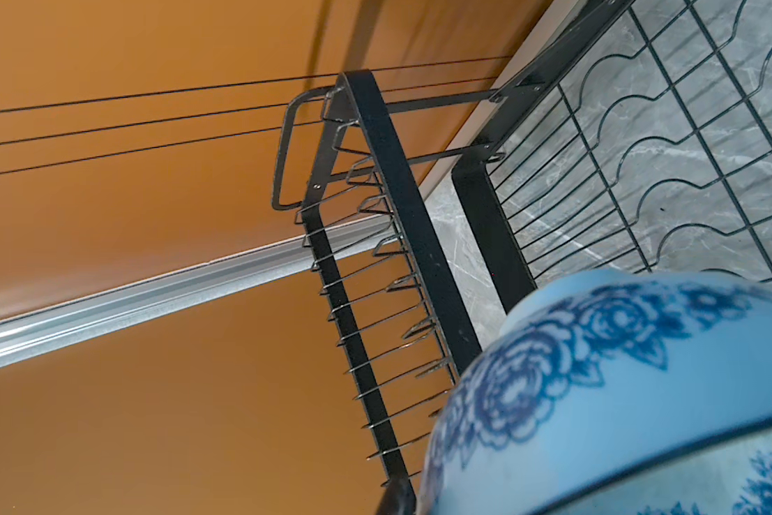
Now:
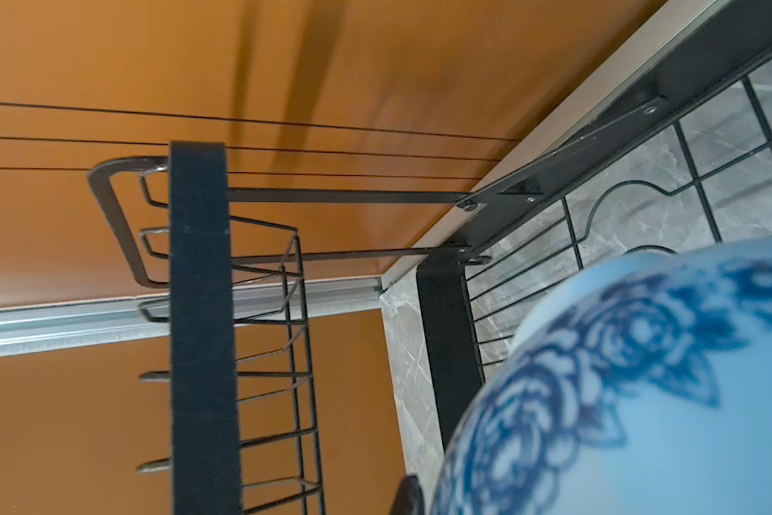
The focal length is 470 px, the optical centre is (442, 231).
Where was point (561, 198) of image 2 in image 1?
[557, 85]
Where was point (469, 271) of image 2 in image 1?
[489, 168]
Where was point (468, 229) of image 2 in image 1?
[491, 124]
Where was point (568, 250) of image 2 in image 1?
[567, 123]
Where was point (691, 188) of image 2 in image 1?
[645, 50]
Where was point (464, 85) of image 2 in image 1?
[470, 16]
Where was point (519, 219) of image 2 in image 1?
[525, 112]
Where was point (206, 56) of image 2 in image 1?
[296, 27]
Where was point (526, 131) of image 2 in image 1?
[515, 47]
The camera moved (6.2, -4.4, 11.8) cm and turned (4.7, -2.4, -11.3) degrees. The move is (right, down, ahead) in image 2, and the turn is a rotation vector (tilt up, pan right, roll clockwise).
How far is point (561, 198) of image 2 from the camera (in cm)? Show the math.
Match in image 1: (557, 85)
Lens distortion: small, but non-square pixels can throw off triangulation
Estimated depth ≈ 31.2 cm
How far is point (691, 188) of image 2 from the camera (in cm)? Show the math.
Match in image 1: (645, 50)
Lens distortion: small, but non-square pixels can throw off triangulation
Estimated depth ≈ 23.4 cm
